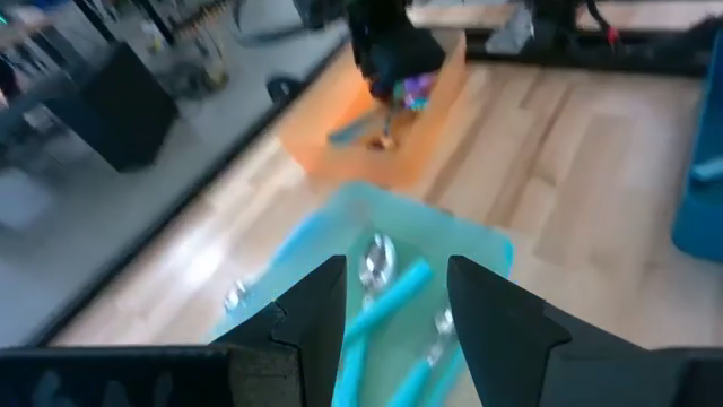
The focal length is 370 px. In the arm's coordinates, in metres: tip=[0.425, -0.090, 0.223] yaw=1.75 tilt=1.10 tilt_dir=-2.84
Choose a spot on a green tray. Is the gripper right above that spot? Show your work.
Green tray: pixel (329, 215)
Going straight down, the gripper lands: below the picture
Error right in the picture: about -0.097 m
Error up in the picture: about 0.205 m
Picture right, in the arm's axes = (cos(yaw), sin(yaw)) = (cos(1.75), sin(1.75)) = (-0.178, 0.984)
Picture up, in the arm's axes = (-sin(yaw), cos(yaw)) = (-0.984, -0.178)
Move = error right * picture right + error up * picture up = -0.097 * (-0.178, 0.984) + 0.205 * (-0.984, -0.178) = (-0.184, -0.132) m
Target = tip + move = (0.425, -0.090) + (-0.184, -0.132) = (0.241, -0.222) m
Distance to move = sqrt((-0.184)^2 + (-0.132)^2) = 0.226 m
Lined up (within 0.02 m)? 0.226 >= 0.02, so no
